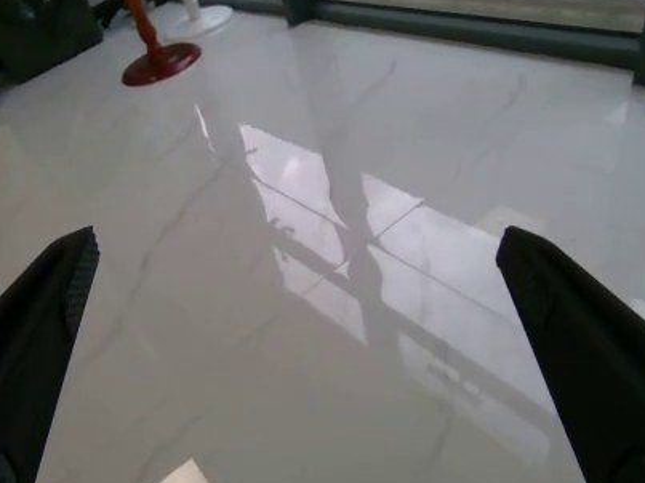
Compare pixel (x=85, y=122) with pixel (x=594, y=186): which one is closer to the camera?
Pixel (x=594, y=186)
depth of pixel (x=96, y=123) relative to pixel (x=341, y=162), how much more
0.56 meters
how far is it pixel (x=96, y=123) to pixel (x=144, y=271)
1.05 meters
Pixel (x=455, y=184) from pixel (x=341, y=162), distance?
0.33 meters
Distance from camera to pixel (x=455, y=184): does it exceed 2 meters?
Nope
